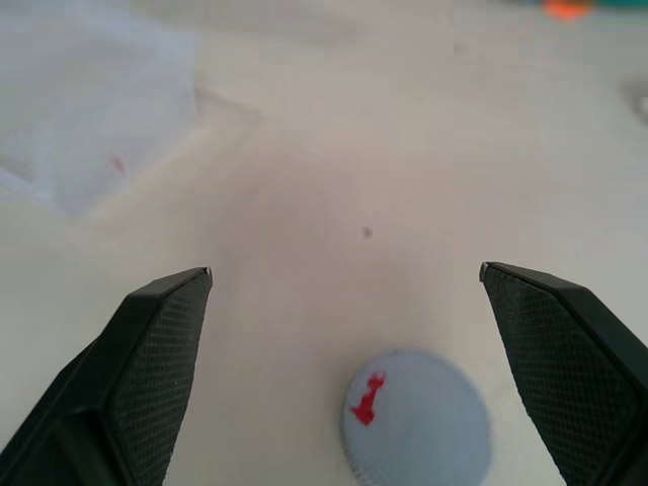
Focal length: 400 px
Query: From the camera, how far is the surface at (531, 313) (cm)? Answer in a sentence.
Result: Measured from the camera, the surface at (531, 313) is 8.1 centimetres away.
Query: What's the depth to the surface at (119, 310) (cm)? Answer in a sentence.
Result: The surface at (119, 310) lies at roughly 7.1 centimetres from the camera.
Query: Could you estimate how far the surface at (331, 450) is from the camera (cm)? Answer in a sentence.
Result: The surface at (331, 450) lies at roughly 12.4 centimetres from the camera.
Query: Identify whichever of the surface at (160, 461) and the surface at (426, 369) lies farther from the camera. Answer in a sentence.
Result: Ranking the surface at (160, 461) and the surface at (426, 369) by depth, the farther comes out as the surface at (426, 369).
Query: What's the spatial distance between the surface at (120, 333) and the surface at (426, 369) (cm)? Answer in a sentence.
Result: Measured point to point, the surface at (120, 333) and the surface at (426, 369) are 10.2 centimetres apart.
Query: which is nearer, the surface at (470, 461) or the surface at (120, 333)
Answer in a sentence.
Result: Weighing the surface at (470, 461) against the surface at (120, 333) for camera distance, the nearer is the surface at (120, 333).
